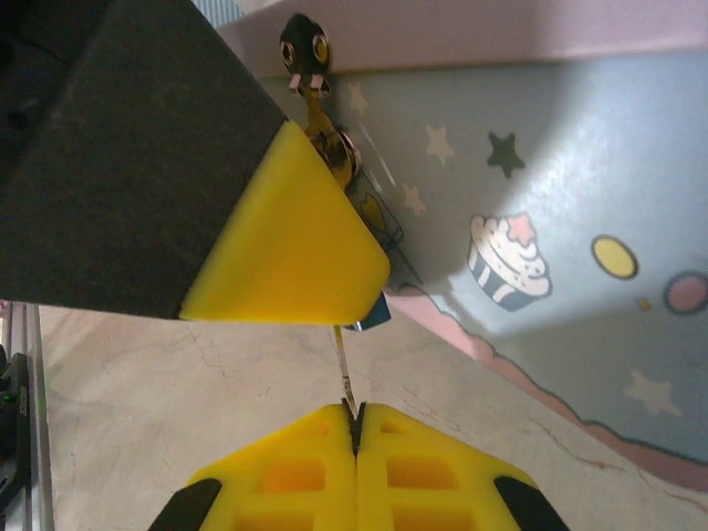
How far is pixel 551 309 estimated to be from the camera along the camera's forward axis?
6.5 cm

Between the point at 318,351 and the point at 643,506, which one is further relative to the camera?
the point at 318,351

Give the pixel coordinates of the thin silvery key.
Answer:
[342,360]

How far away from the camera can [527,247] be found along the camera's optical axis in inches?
2.54

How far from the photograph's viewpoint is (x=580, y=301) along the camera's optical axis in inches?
2.38

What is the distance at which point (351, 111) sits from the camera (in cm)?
8.8

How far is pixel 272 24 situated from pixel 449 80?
0.049 meters

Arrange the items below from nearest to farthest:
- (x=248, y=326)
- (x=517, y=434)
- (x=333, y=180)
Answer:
(x=333, y=180) < (x=517, y=434) < (x=248, y=326)

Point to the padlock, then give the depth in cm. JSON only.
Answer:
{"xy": [374, 315], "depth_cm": 9.2}

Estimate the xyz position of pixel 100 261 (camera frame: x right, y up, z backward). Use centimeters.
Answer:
(-3.5, 0.1, -6.1)

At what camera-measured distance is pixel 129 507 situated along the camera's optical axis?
24.8 centimetres

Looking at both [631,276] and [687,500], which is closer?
[631,276]

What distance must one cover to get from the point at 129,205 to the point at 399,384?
14.7cm

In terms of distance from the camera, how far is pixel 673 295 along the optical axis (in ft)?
0.164

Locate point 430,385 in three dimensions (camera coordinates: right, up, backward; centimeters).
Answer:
(3.3, -4.8, -17.7)

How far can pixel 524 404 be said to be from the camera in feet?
0.499

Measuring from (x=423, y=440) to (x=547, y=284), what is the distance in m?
0.033

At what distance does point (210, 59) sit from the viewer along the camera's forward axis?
62 millimetres

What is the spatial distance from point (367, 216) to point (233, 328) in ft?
0.653

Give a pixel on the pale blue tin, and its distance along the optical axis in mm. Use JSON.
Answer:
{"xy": [553, 221], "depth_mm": 58}

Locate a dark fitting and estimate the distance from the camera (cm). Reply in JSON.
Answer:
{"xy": [305, 47], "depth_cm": 8.5}
